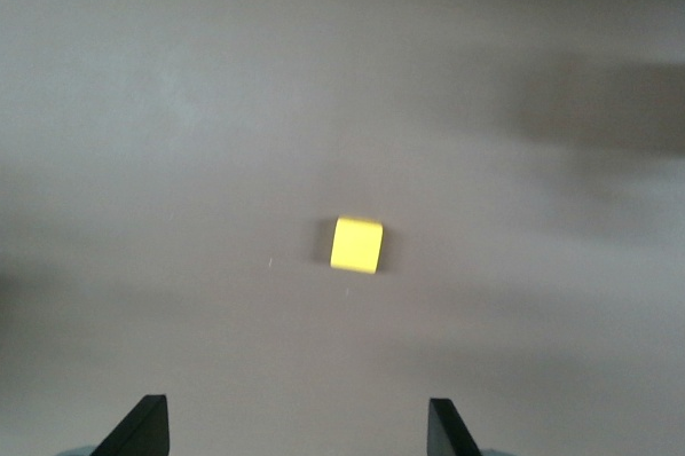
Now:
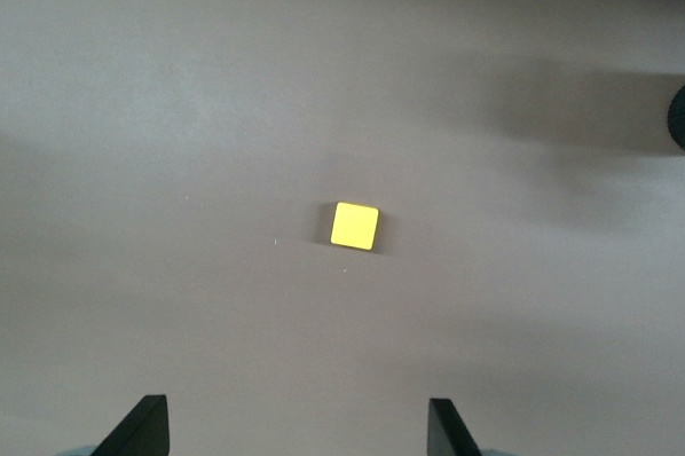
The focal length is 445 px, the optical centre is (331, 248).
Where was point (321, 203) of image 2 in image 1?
[319, 218]
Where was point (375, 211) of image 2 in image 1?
[379, 228]
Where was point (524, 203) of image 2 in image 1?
[543, 213]
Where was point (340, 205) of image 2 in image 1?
[341, 221]
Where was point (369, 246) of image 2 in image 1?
[373, 268]
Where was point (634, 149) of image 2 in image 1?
[667, 150]
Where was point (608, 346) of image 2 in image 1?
[638, 367]
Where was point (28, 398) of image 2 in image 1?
[9, 433]
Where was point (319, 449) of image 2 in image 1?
out of view
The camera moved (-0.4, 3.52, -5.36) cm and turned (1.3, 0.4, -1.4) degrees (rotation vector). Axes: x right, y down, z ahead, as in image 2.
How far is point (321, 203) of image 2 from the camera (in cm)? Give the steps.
In image 1: (319, 218)
Lens distortion: small
With the camera's turn undone = (319, 218) rotated by (-1.3, -0.4, 1.4) degrees = (317, 228)
Parallax in y = 228 - 203 = 25 px
Pixels from centre = 228 - 248 = -20 px
Depth = (focal length · move down - pixels from centre · move ahead) / parallax = (445 · 3.52 - (-20) · (-5.36)) / 25 = (1566.4 - 107.2) / 25 = 1459.2 / 25 = 58.4 cm
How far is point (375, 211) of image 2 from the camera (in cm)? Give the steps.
In image 1: (379, 228)
Lens distortion: small
With the camera's turn undone = (379, 228) rotated by (-1.3, -0.4, 1.4) degrees = (376, 239)
Parallax in y = 239 - 211 = 28 px
Pixels from centre = 239 - 248 = -9 px
Depth = (focal length · move down - pixels from centre · move ahead) / parallax = (445 · 3.52 - (-9) · (-5.36)) / 28 = (1566.4 - 48.24) / 28 = 1518.16 / 28 = 54.2 cm
